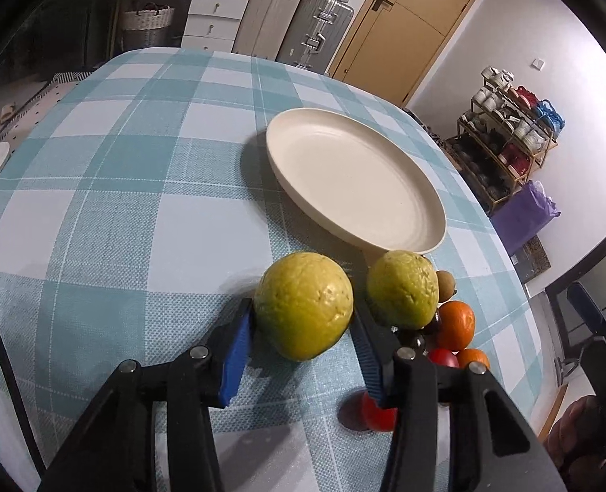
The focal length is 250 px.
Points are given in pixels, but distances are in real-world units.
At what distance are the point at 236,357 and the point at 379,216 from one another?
0.179 meters

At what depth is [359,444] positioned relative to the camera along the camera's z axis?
4.21 inches

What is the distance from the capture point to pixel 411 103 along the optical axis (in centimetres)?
213.1

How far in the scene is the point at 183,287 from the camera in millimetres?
125

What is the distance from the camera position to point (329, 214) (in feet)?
0.642

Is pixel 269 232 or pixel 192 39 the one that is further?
pixel 192 39

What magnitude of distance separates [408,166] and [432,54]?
2.489m

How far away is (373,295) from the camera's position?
143 mm

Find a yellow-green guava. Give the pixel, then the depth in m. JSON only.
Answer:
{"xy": [304, 305], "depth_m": 0.101}

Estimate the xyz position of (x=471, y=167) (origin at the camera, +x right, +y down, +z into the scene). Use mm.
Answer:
(1155, -532, 1355)

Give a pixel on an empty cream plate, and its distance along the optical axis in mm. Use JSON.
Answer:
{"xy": [354, 182], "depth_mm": 236}

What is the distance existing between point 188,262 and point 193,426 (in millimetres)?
102

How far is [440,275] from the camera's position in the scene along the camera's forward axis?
0.179 m

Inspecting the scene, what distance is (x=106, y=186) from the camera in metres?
0.135

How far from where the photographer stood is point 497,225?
3.858 feet

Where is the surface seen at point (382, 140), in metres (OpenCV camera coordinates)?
(0.100, -0.132, 0.281)

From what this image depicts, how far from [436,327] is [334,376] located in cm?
8.1

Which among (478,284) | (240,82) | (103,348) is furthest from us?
(240,82)

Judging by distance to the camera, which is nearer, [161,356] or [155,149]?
[161,356]
